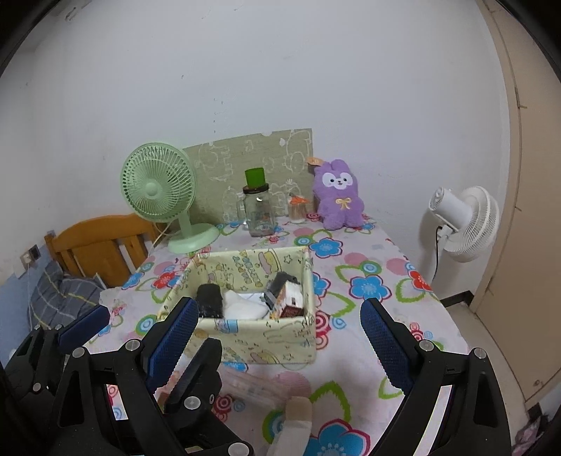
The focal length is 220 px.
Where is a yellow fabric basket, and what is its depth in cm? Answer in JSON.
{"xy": [259, 340], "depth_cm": 22.6}
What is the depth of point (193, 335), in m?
0.233
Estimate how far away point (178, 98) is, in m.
0.531
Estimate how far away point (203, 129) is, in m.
0.592
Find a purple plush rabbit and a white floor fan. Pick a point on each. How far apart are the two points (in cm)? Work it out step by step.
Purple plush rabbit: at (338, 194), depth ≈ 57.2 cm
White floor fan: at (463, 224), depth ≈ 53.1 cm
Offset across the image ≈ 46.4 cm
Depth offset = 57.2 - 53.1 = 4.1 cm
Distance = √(offset across the image² + depth offset²) = √(46.4² + 4.1²) = 46.6 cm
